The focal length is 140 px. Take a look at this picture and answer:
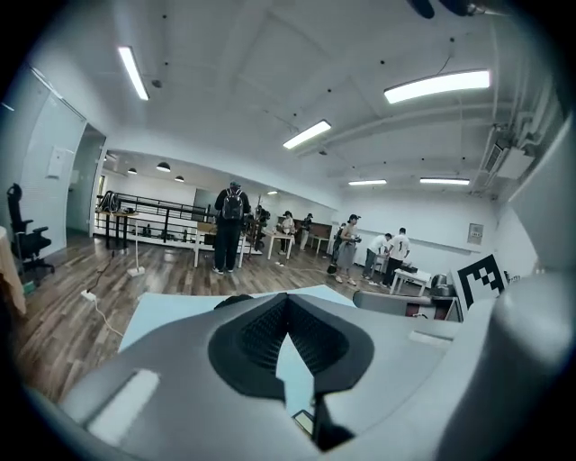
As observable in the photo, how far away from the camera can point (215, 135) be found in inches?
110.97

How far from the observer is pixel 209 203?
737.7cm

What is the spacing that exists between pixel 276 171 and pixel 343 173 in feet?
8.03

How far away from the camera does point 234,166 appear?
3.29 m

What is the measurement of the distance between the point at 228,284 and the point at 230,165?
9.499 ft

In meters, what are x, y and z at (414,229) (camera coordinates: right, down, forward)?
(4.129, 0.019, 3.471)

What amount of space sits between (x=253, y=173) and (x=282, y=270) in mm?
2740

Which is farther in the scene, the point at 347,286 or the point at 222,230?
the point at 347,286

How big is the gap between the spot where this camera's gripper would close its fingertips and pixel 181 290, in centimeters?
210.9

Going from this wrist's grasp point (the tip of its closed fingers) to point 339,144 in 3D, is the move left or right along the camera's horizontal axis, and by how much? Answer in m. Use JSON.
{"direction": "right", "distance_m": 1.297}

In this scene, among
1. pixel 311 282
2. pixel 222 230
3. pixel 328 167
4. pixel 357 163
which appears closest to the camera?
pixel 222 230

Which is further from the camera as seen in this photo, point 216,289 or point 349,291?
point 349,291

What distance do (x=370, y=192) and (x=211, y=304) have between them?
579.6cm

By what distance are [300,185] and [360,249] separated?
11.054 feet

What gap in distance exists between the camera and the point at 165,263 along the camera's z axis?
6.309ft

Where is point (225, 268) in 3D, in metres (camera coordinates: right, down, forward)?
(-1.229, 0.797, 2.492)

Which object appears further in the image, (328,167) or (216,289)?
(328,167)

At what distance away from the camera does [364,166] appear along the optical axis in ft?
12.16

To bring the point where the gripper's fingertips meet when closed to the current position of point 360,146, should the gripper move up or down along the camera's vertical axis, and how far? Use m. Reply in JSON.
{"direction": "up", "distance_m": 2.171}

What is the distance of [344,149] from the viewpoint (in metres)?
3.26

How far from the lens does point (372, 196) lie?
4.67 m

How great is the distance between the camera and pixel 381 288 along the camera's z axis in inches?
115.15

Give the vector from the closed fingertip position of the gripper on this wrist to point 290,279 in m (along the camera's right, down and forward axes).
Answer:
(0.048, 1.018, 2.631)

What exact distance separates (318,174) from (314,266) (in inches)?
131.49

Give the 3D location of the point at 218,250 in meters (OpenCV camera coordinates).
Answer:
(-1.235, 0.396, 2.250)

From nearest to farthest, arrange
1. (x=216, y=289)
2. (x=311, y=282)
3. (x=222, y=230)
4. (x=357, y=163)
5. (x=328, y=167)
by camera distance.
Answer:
(x=216, y=289), (x=222, y=230), (x=311, y=282), (x=357, y=163), (x=328, y=167)

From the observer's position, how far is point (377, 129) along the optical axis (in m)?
2.14
